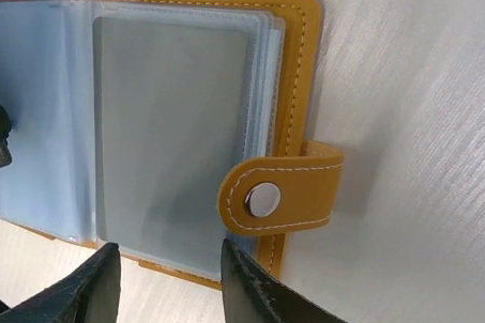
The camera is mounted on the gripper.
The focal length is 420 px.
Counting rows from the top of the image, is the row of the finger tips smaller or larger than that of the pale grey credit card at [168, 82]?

The row number is larger for the finger tips.

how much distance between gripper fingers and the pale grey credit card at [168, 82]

My estimate: 58 mm.

